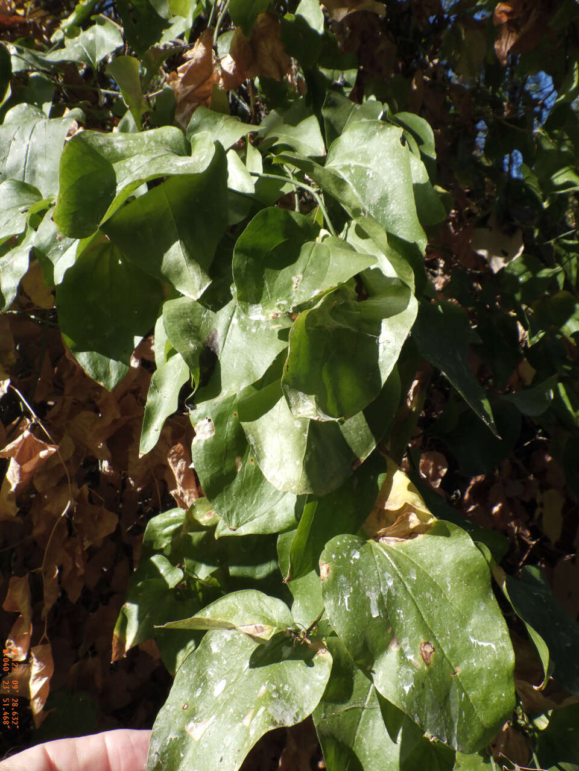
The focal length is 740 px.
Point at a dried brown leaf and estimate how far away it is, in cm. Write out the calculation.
Position in the image: (195, 79)
Opposite edges: (181, 125), (209, 29)
Apparent span = √((209 - 181)² + (125 - 29)²) = 100 px
Actual span ≈ 5.6 cm
Depth = focal length · actual span / apparent span = 740 · 5.6 / 100 = 41.4 cm
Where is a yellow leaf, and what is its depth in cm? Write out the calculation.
Position in the image: (397, 509)
Opposite edges: (395, 539), (400, 468)
Apparent span = √((400 - 395)² + (539 - 468)²) = 71 px
Actual span ≈ 3.1 cm
Depth = focal length · actual span / apparent span = 740 · 3.1 / 71 = 32.3 cm
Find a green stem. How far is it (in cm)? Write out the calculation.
Position in the image: (305, 188)
Opposite edges: (250, 171), (336, 234)
Apparent span = √((336 - 250)² + (234 - 171)²) = 107 px
Actual span ≈ 4.7 cm
Depth = focal length · actual span / apparent span = 740 · 4.7 / 107 = 32.5 cm
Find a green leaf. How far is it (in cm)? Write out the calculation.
Position in the image: (424, 629)
Opposite edges: (355, 536), (494, 733)
Apparent span = √((494 - 355)² + (733 - 536)²) = 241 px
Actual span ≈ 9.5 cm
Depth = focal length · actual span / apparent span = 740 · 9.5 / 241 = 29.2 cm
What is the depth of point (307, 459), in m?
0.300
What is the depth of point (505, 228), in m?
0.621
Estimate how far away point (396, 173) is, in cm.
31.6
